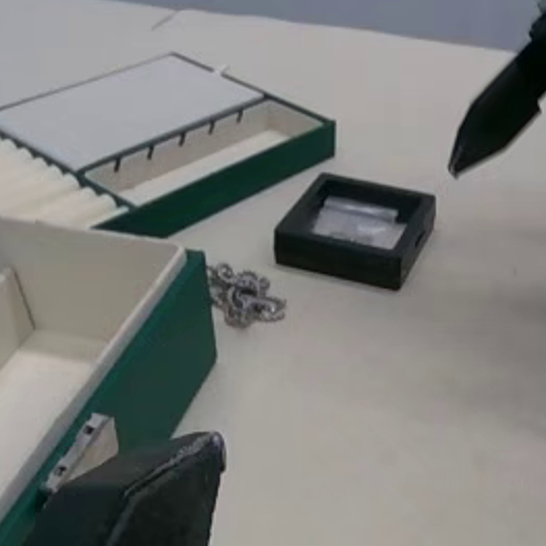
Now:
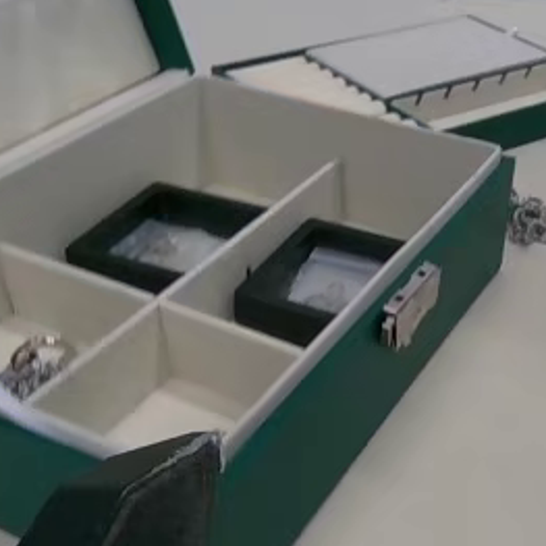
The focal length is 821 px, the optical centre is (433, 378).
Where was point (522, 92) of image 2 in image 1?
[235, 139]
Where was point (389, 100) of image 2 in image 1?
[81, 172]
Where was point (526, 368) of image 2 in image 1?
[246, 482]
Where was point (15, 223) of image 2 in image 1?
out of view
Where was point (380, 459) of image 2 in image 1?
out of view
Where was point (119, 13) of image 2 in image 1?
out of view
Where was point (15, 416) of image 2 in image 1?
out of view
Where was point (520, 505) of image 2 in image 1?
out of view
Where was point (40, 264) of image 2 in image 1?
out of view
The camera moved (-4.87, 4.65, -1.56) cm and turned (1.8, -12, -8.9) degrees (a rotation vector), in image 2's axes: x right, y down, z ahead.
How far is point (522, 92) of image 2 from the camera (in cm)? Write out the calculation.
Same point in image 1: (235, 139)
Lens distortion: small
With the camera's turn undone = (235, 139) rotated by (-1.8, 12, 8.9) degrees = (447, 158)
Shift in x = 447 - 522 = -75 px
Pixels from centre = 447 - 433 = 14 px
Depth = (focal length · move right - pixels from centre · move ahead) / shift = (821 · (-4.87) - 14 · (-1.56)) / (-75) = (-3998.27 - (-21.84)) / (-75) = -3976.43 / (-75) = 53.0 cm
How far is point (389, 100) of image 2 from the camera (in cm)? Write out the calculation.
Same point in image 1: (81, 172)
Lens distortion: small
With the camera's turn undone = (81, 172) rotated by (-1.8, 12, 8.9) degrees = (302, 175)
Shift in x = 302 - 389 = -87 px
Pixels from centre = 302 - 433 = -131 px
Depth = (focal length · move right - pixels from centre · move ahead) / shift = (821 · (-4.87) - (-131) · (-1.56)) / (-87) = (-3998.27 - 204.36) / (-87) = -4202.63 / (-87) = 48.3 cm
